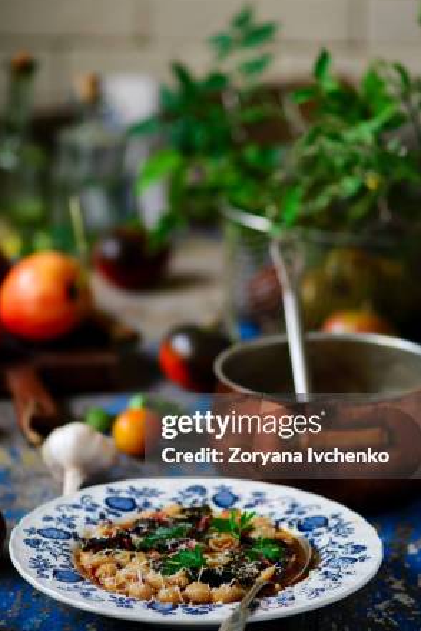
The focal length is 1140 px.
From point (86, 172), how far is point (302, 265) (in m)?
0.62

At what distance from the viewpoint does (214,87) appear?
146 centimetres

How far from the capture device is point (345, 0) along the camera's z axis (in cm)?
270

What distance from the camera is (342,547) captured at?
81 centimetres

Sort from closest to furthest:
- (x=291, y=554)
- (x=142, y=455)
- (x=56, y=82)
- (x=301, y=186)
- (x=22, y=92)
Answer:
1. (x=291, y=554)
2. (x=142, y=455)
3. (x=301, y=186)
4. (x=22, y=92)
5. (x=56, y=82)

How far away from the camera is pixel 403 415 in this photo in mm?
943

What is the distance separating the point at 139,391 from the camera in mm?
1277

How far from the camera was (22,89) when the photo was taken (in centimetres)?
183

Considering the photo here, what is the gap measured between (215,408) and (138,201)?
101cm

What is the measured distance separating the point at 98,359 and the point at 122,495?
38 centimetres

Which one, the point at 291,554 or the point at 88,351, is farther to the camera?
the point at 88,351

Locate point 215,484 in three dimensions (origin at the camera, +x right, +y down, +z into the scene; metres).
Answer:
(0.00, 0.14, 0.93)

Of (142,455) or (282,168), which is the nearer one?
(142,455)

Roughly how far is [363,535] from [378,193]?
0.55m

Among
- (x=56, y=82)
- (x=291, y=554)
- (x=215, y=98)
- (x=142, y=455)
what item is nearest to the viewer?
(x=291, y=554)

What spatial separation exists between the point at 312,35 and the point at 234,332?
1.47 m

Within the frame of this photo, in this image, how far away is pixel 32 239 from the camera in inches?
64.8

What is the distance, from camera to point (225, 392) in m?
1.00

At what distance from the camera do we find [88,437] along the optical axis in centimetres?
103

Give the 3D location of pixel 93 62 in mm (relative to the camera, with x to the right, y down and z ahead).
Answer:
(-289, -627, 2796)

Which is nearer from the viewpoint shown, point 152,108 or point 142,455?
point 142,455

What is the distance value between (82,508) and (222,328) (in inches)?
24.7

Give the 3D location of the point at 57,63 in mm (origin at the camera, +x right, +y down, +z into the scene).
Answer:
(-378, -625, 2804)
